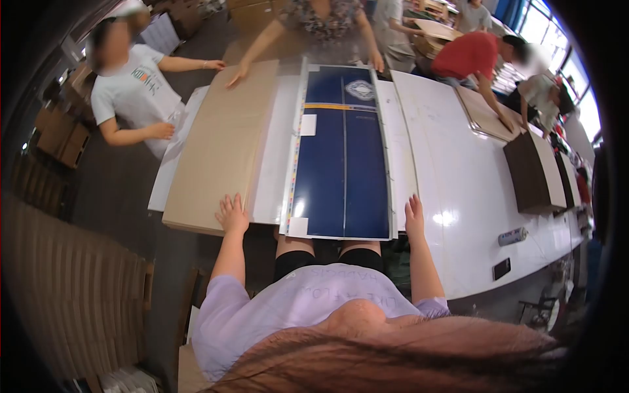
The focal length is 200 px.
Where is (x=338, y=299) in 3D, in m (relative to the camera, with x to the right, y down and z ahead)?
(0.062, 0.173, 0.295)

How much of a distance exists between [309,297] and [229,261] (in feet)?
0.965

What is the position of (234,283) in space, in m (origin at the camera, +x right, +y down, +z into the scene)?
(-0.166, 0.223, 0.445)

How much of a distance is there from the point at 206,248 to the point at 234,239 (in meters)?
0.872

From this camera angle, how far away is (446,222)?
2.085 ft

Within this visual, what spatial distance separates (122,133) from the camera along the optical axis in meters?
0.665

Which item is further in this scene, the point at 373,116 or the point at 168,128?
the point at 373,116

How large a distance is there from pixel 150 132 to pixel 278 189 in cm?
65.2

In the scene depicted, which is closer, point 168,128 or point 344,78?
point 168,128

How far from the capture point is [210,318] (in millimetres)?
252

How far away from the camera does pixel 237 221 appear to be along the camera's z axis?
60.7cm

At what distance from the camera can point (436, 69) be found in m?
0.956

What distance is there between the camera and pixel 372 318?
0.299ft

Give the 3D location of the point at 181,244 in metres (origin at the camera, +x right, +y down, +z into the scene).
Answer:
(-0.913, 0.382, 1.295)

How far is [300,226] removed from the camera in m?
0.687

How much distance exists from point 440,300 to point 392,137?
670 millimetres

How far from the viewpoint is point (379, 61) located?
0.824 metres

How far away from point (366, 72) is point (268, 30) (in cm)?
60.1

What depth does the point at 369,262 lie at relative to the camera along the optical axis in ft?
3.720

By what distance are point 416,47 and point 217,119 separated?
2.015 meters
